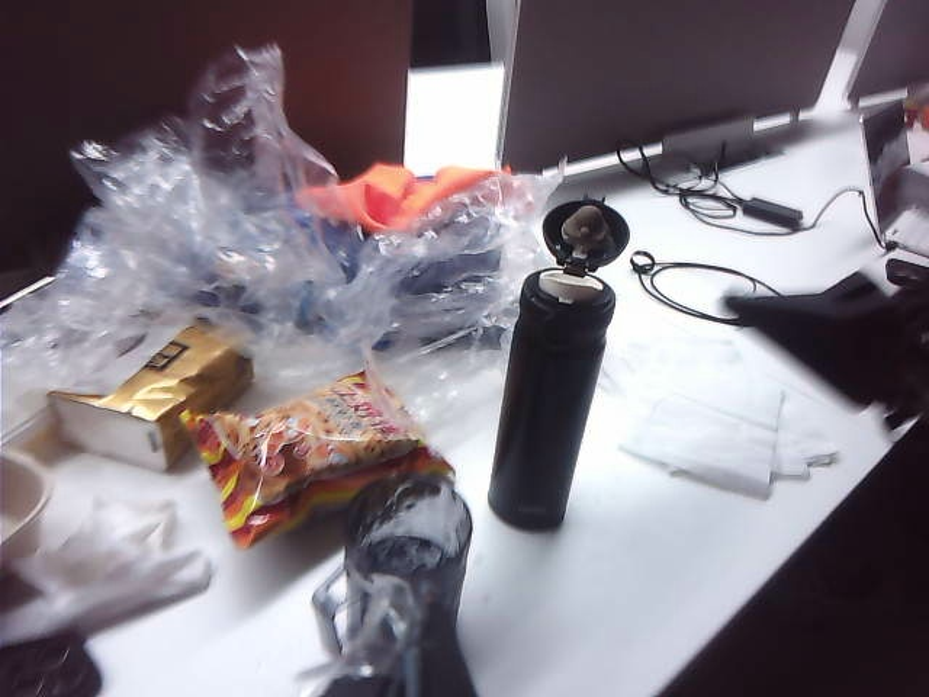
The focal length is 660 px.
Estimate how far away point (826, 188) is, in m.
1.34
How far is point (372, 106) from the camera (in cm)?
86.2
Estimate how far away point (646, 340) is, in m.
0.77
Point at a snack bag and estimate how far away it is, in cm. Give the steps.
Pixel: (285, 465)
Edge pixels: (213, 480), (403, 412)
Size in pixels = sqrt((403 - 213)^2 + (480 - 412)^2) = 202 px
Physical size ≈ 15.5 cm
Distance = focal length * physical size / size in pixels = 660 * 15.5 / 202 = 50.6 cm
